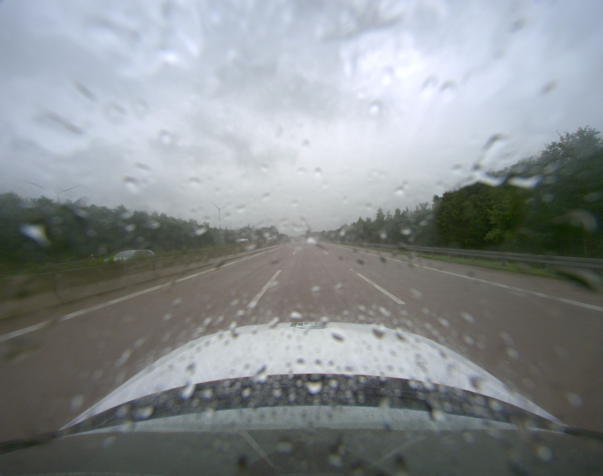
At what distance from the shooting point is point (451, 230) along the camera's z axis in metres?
37.3

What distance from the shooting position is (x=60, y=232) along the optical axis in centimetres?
4782

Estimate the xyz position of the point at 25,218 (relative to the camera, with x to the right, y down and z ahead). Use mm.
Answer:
(-52830, -3380, 42564)

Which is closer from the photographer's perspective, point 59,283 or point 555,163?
point 59,283

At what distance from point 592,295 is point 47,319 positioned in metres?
12.3

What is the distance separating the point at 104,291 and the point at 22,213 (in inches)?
2386

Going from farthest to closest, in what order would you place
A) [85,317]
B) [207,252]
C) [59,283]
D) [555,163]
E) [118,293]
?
1. [555,163]
2. [207,252]
3. [118,293]
4. [59,283]
5. [85,317]

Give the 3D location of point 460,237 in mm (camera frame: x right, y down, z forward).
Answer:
(23957, 98, 34884)

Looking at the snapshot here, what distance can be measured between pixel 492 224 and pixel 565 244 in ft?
25.8

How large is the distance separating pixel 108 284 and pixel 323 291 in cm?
650

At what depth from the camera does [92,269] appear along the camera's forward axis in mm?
6444

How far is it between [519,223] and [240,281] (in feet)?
99.9

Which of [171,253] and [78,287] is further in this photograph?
[171,253]

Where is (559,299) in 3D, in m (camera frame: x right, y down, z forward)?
(6.11, 1.48, 5.43)

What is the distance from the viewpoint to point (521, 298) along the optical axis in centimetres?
551

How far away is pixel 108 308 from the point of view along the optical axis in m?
5.20

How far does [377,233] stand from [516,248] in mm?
49531

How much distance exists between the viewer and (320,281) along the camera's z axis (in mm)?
8019

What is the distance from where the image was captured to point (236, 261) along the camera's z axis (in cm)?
1584

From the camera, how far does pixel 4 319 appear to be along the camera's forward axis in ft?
14.5

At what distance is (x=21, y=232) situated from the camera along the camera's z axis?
42.0 metres

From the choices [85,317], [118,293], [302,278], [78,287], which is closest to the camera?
[85,317]

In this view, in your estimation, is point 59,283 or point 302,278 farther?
point 302,278
